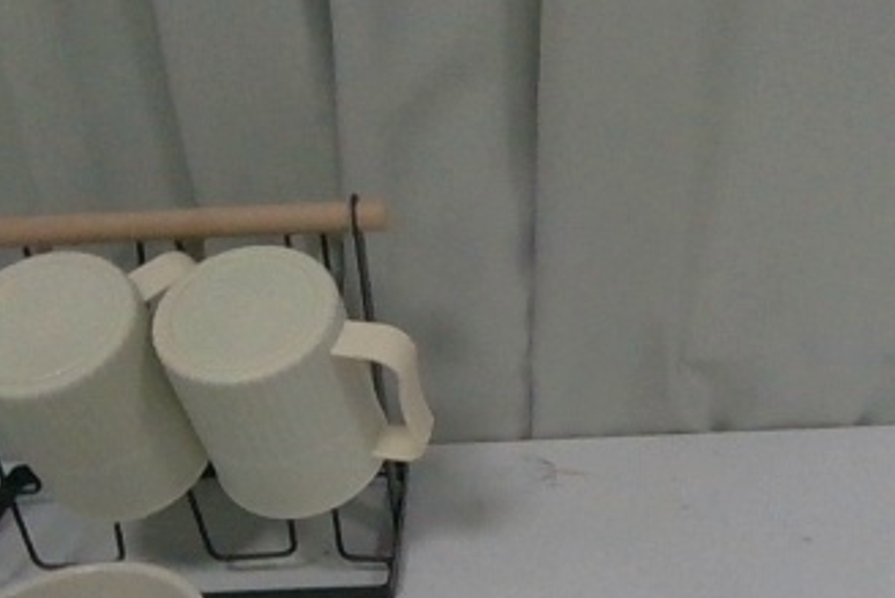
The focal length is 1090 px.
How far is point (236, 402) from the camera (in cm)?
41.8
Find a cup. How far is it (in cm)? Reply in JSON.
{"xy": [263, 356], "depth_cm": 41.5}
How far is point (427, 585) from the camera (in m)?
0.53
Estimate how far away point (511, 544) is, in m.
0.55
